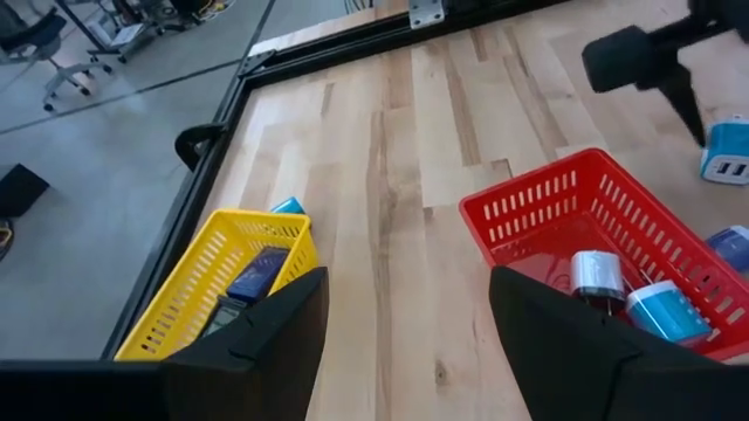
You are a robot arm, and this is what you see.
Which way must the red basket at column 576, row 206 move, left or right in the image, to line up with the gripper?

Left.

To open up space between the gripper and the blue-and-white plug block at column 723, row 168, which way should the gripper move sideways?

Left.

